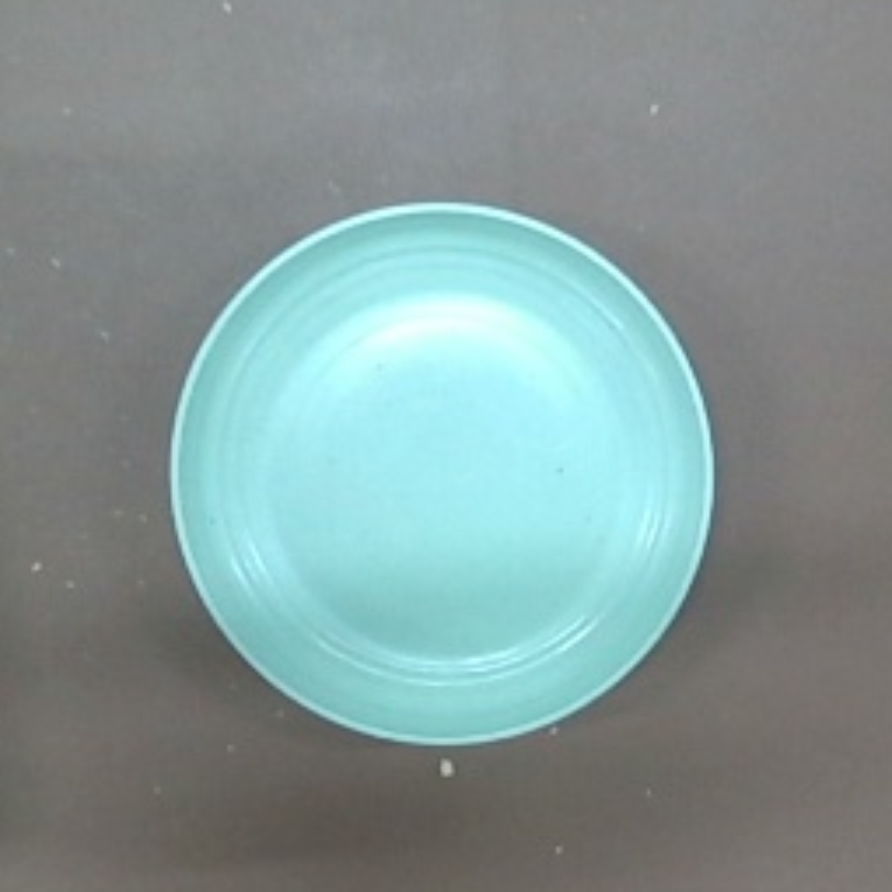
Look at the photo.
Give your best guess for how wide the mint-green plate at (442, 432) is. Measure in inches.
8 in
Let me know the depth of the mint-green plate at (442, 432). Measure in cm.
51 cm
